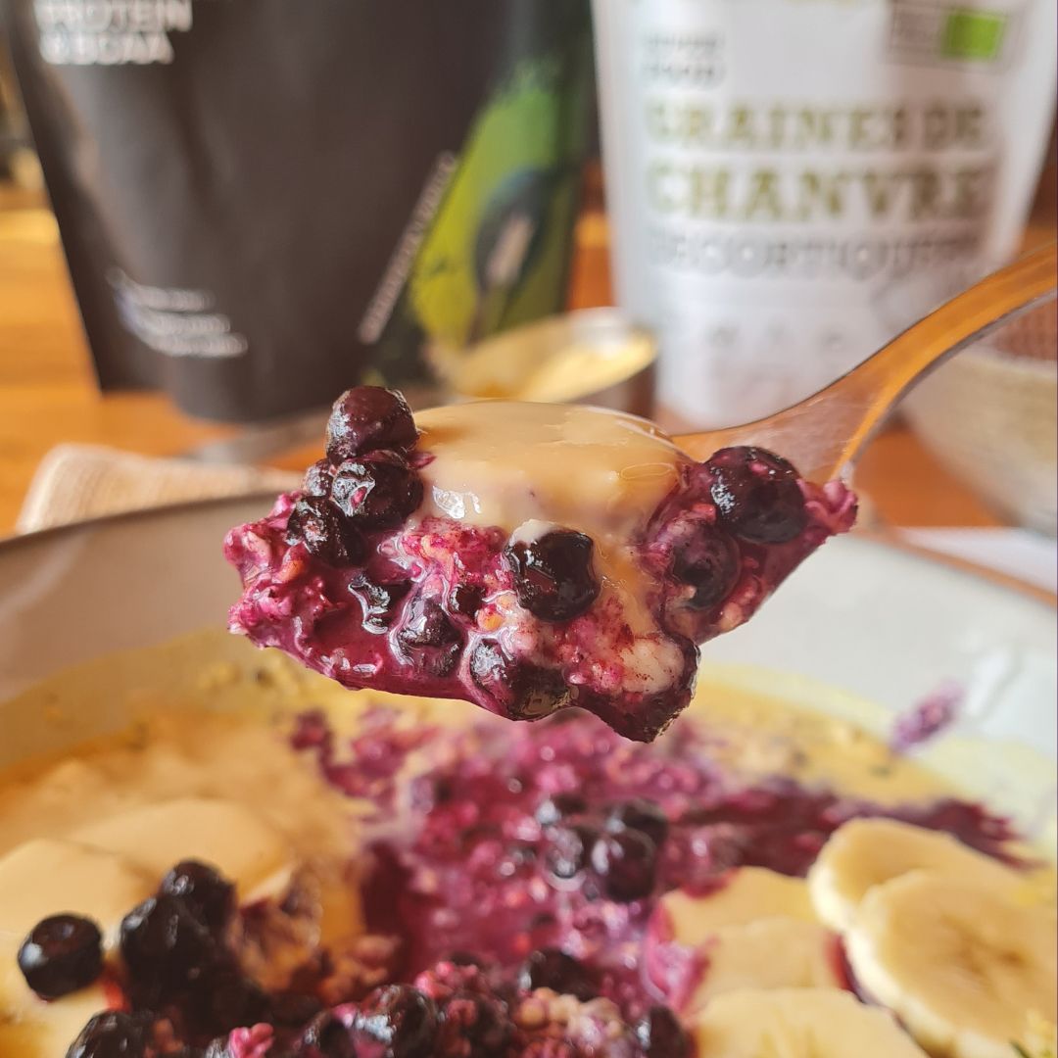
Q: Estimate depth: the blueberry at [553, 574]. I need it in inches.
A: 6.5 in.
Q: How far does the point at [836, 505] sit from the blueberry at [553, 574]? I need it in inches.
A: 1.5 in.
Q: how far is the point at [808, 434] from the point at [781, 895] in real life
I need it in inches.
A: 2.4 in.
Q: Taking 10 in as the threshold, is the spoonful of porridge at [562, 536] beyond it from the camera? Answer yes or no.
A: No.
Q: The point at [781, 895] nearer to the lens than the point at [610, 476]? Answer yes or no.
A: No.
